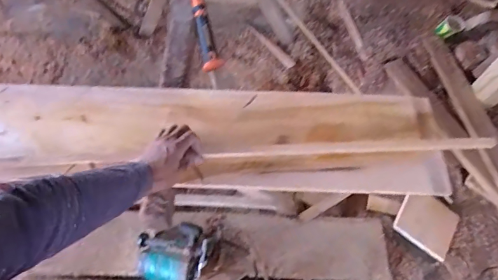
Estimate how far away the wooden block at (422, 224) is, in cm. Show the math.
Edge pixels: (401, 204), (452, 240)
Real size ≈ 22.1 cm
Size in the image = √((452 − 401)² + (240 − 204)²) = 62 px
Focal length ≈ 380 px
Distance from the camera = focal length × real size ÷ size in the image = 380 × 22.1 ÷ 62 = 135.5 cm
